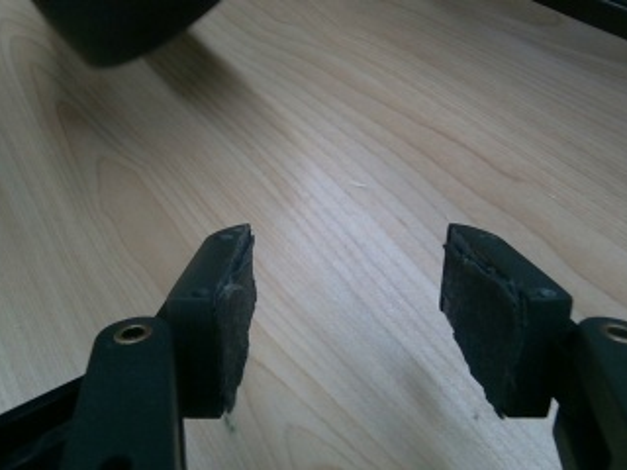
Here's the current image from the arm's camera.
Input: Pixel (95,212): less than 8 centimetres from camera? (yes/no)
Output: no
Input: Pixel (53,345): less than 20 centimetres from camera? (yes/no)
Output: yes
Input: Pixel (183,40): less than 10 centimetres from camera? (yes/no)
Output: no
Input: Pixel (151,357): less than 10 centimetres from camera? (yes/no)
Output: yes
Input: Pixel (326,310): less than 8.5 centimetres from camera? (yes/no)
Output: no
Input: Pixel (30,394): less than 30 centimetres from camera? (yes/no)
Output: yes
